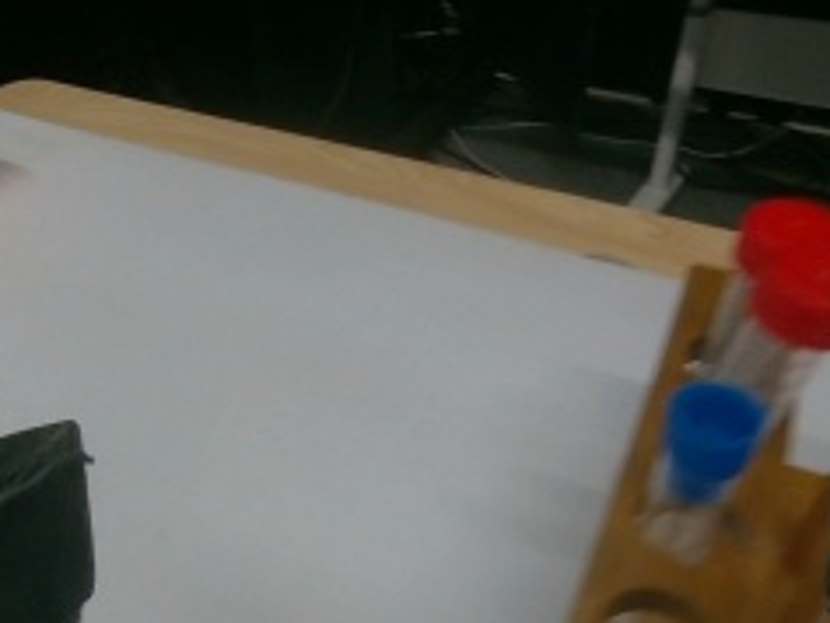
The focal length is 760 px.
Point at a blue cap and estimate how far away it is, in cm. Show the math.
Position in the image: (712, 425)
Edge pixels: (716, 383), (716, 495)
Span in pixels = 495 - 383 = 112 px
Actual span ≈ 2.1 cm
Distance from the camera = focal length · actual span / span in pixels = 760 · 2.1 / 112 = 14.2 cm
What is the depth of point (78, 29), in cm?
145.5
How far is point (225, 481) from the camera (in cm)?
28.8
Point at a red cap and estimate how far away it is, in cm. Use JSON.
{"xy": [810, 292], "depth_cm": 14.3}
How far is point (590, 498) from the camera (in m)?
0.277
